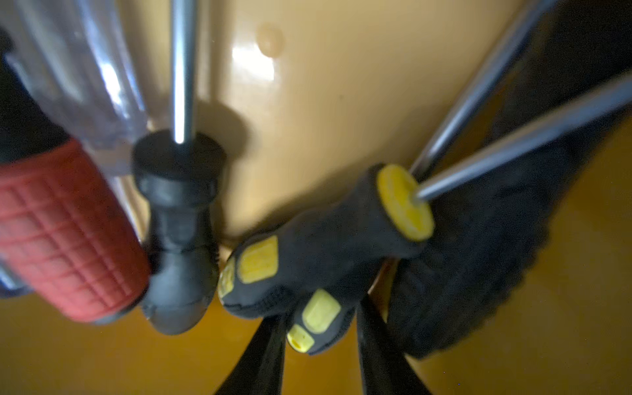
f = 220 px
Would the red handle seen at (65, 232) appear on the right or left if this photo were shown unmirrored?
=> Left
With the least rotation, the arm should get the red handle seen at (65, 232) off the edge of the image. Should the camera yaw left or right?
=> Right
